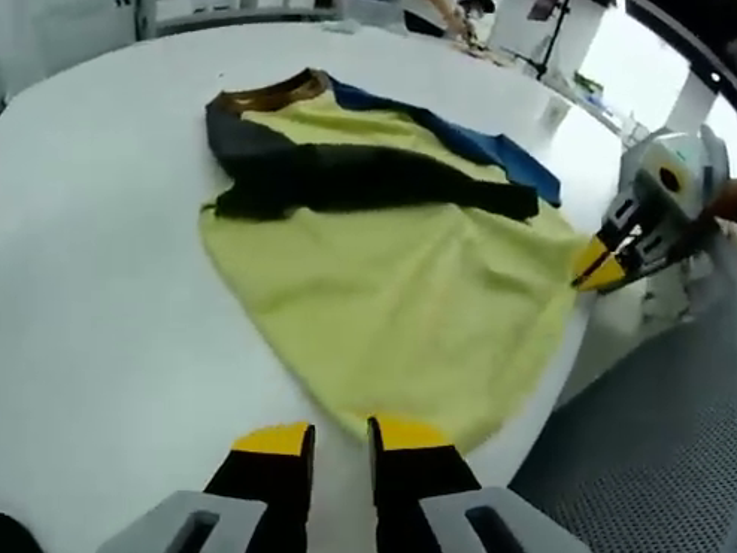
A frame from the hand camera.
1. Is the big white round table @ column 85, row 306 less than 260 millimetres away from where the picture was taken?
Yes
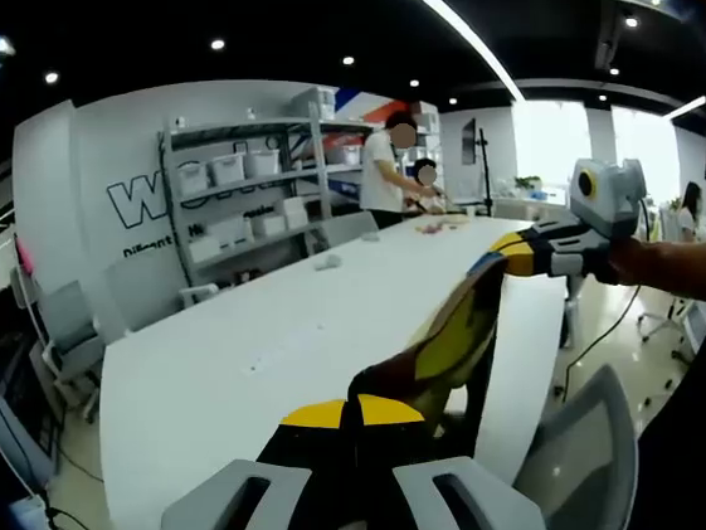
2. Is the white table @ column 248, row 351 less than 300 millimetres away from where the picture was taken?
No
